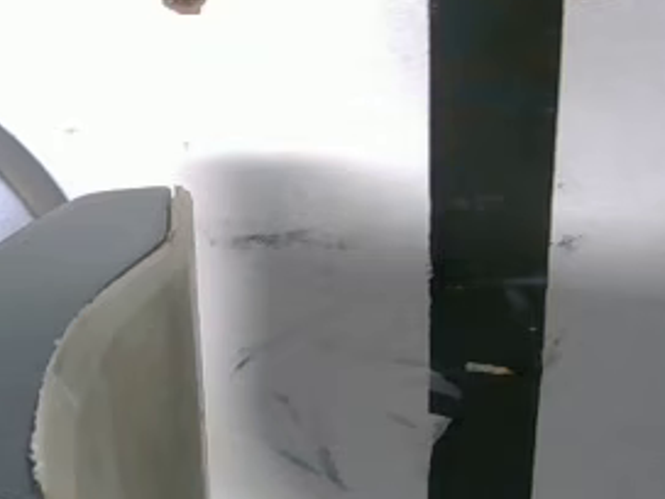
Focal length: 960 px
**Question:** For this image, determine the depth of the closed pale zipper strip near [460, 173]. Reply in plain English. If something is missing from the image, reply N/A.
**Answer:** N/A

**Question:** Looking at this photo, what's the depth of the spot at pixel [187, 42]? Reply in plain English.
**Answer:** Its depth is about 16.8 centimeters.

